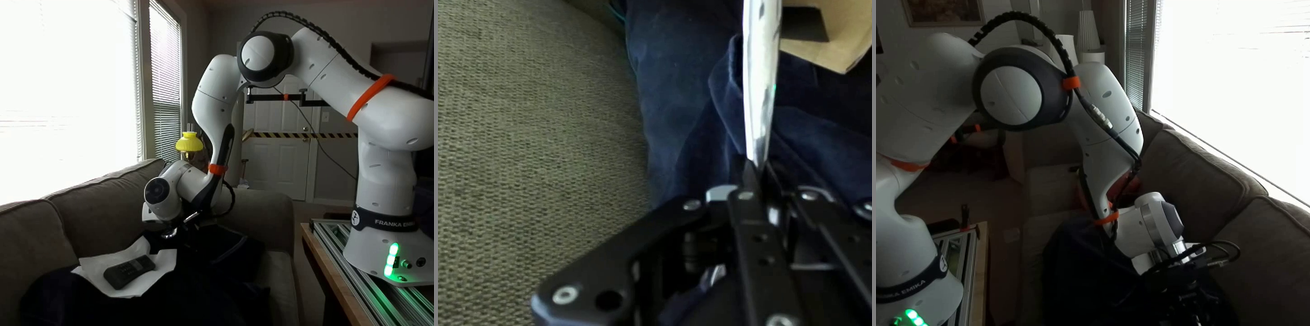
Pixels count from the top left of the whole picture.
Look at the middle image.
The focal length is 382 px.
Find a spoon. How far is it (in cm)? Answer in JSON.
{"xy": [762, 49], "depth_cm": 15.0}
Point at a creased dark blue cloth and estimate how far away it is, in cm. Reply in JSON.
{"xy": [681, 81], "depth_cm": 26.8}
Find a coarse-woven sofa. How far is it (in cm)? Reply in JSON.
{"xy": [494, 133], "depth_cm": 23.4}
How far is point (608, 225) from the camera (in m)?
0.242
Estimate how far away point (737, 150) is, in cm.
19.9
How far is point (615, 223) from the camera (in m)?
0.246
